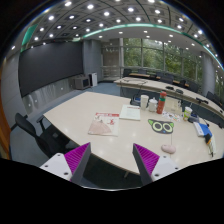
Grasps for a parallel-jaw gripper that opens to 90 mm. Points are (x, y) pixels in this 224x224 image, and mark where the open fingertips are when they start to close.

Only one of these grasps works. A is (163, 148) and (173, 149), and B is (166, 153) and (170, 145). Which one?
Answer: B

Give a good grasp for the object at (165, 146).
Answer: [[166, 152], [168, 144]]

